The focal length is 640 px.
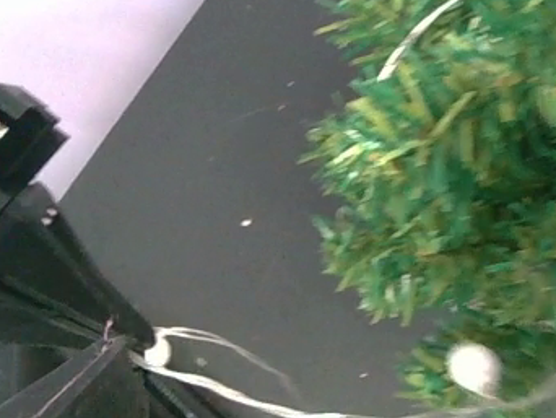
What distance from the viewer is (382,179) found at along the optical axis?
0.182 m

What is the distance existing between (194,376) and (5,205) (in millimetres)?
308

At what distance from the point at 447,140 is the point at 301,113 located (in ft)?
1.279

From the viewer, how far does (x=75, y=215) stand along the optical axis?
67.9 cm

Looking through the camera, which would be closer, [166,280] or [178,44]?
[166,280]

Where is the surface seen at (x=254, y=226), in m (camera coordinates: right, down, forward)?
(-0.019, 0.014, 0.535)

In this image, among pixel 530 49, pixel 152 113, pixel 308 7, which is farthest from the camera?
pixel 152 113

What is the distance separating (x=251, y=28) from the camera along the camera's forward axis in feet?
2.148

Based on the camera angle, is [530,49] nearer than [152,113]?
Yes

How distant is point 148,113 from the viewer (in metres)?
0.687

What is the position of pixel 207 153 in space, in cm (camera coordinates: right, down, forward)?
(-6.6, -5.3, 60.8)

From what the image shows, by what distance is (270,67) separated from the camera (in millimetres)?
612

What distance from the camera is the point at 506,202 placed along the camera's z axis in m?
0.194

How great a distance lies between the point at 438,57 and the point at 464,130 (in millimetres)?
27

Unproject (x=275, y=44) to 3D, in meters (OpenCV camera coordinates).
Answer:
(-0.002, -0.163, 0.623)

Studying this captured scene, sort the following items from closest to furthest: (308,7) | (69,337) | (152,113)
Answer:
(69,337) < (308,7) < (152,113)

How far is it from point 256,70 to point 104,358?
1.817 feet

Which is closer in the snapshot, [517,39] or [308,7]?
[517,39]

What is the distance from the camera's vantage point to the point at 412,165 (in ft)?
0.581

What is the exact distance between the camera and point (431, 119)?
18.1 centimetres

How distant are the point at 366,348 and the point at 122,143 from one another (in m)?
0.376

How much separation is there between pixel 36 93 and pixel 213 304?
0.351 m

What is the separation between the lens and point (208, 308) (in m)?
0.526
